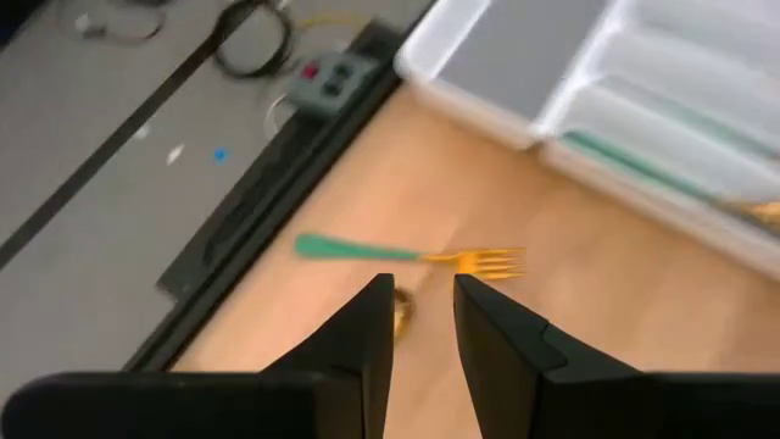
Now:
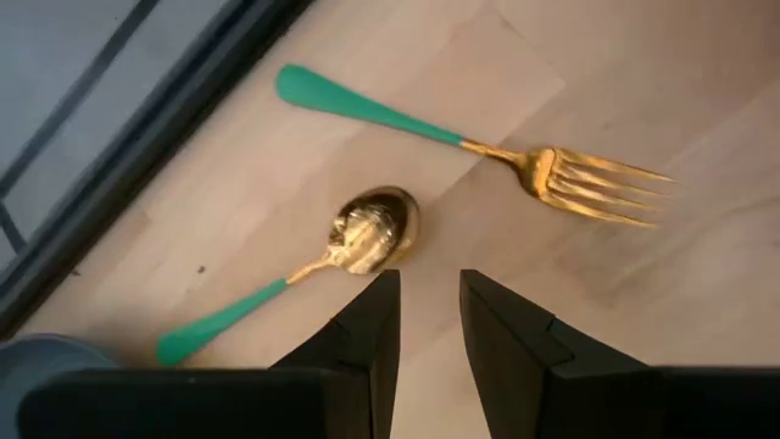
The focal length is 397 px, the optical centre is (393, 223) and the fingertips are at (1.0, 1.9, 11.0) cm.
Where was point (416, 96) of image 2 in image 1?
[385, 238]
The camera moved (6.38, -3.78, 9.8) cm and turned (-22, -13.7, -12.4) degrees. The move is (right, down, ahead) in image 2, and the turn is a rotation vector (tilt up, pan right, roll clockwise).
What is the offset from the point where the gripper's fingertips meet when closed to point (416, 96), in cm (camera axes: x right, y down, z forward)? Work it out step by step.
In image 1: (385, 238)
Lens distortion: small
With the camera's turn undone = (385, 238) rotated by (22, 13.7, 12.4) degrees = (499, 87)
Parallax in x = 499 - 416 = 83 px
Pixels from centre = 499 - 393 = 106 px
Depth = (focal length * move right - pixels from centre * move ahead) / parallax = (397 * 6.38 - 106 * 9.8) / 83 = (2532.86 - 1038.8) / 83 = 1494.06 / 83 = 18.0 cm
Right of the camera = (x - centre x) * depth / focal length = (416 - 393) * 18.0 / 397 = 1.0 cm
Down from the camera = (y - centre y) * depth / focal length = (96 - 223) * 18.0 / 397 = -5.8 cm
Offset = (right, down, depth) - fingertips = (1.0, -5.8, 18.0) - (1.0, 1.9, 11.0) = (0.0, -7.7, 7.0) cm
If I closed now, would that point be between the fingertips? no
